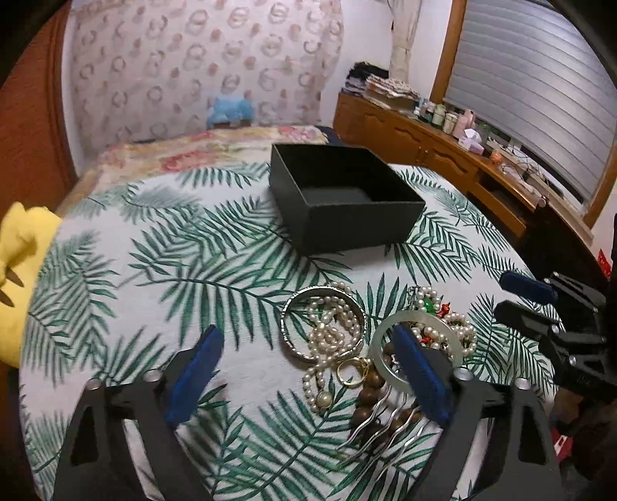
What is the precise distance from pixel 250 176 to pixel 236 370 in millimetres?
244

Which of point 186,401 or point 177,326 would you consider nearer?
point 186,401

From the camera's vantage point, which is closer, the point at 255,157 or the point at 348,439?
the point at 348,439

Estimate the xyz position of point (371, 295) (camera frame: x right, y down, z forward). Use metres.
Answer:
(0.055, 0.028, 0.198)

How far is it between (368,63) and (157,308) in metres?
2.305

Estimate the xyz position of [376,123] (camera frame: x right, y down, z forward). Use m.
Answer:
(0.526, -1.068, 1.550)

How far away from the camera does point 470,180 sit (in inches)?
39.48

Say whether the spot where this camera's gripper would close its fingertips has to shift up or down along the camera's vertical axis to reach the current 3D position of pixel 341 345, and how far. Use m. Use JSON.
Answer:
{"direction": "down", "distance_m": 0.023}

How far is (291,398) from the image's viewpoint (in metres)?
0.133

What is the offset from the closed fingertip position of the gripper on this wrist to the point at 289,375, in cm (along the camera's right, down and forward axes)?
(-1.2, 3.9, 1.3)

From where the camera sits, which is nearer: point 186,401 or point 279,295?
point 186,401

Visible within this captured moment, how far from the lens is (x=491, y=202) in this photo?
919 mm

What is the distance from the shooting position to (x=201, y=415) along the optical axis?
0.371 ft

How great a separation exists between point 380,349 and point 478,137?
1.504 metres

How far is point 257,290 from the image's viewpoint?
0.184m

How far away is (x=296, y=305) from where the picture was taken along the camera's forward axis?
0.180m

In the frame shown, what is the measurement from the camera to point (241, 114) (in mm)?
1613

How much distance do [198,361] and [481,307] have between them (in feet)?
0.875

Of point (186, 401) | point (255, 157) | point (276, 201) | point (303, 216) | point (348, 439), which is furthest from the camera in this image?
point (255, 157)

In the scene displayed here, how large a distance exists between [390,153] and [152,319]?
1748 mm

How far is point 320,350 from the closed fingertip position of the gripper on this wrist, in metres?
0.038

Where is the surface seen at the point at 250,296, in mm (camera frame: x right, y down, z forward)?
(-44, 27, 178)

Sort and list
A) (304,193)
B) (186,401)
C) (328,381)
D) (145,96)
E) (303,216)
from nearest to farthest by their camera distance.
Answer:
(186,401), (328,381), (303,216), (304,193), (145,96)

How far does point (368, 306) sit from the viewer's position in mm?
190

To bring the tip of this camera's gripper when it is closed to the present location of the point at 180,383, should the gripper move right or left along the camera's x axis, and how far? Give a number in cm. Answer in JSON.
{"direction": "left", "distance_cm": 4.5}

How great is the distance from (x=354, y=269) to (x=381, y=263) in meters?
0.032

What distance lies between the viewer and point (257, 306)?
17.3cm
